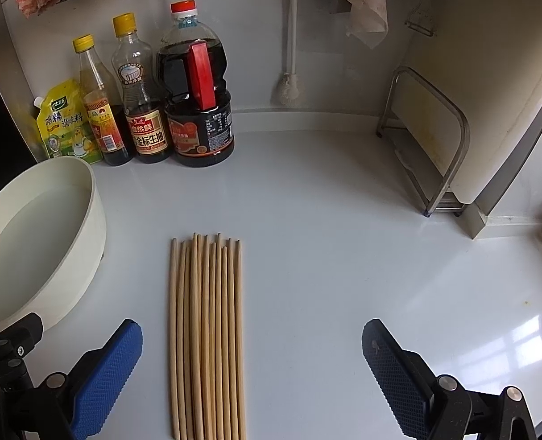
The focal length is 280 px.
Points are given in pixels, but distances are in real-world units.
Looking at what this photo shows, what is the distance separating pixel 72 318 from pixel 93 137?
33.4 cm

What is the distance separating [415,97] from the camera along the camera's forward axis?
1.212ft

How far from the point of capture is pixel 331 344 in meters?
0.261

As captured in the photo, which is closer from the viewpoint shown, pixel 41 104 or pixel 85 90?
pixel 85 90

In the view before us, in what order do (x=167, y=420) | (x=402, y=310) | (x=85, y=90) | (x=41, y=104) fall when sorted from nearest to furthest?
(x=167, y=420)
(x=402, y=310)
(x=85, y=90)
(x=41, y=104)

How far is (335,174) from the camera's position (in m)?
0.427

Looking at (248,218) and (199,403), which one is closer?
(199,403)

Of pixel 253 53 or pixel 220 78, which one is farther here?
pixel 253 53

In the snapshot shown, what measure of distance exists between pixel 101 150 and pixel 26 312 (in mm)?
319

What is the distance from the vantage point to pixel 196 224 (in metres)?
0.355

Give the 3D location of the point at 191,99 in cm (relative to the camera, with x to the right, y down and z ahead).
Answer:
(-10.8, -17.2, 34.8)

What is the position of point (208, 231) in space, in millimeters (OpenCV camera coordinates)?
(-80, 14, 347)

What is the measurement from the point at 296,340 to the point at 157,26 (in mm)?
483

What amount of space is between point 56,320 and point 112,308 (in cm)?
7.8

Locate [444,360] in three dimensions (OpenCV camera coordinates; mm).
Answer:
(209, 156, 244)

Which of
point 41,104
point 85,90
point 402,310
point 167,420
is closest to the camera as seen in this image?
point 167,420

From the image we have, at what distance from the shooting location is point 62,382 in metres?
0.053

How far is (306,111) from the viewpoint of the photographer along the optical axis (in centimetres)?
47.9

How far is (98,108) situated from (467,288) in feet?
1.983

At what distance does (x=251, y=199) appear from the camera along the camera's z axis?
1.263ft

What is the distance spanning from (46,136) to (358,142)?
0.610 meters

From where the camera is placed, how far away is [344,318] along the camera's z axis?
0.280 metres

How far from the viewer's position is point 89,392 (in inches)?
2.18
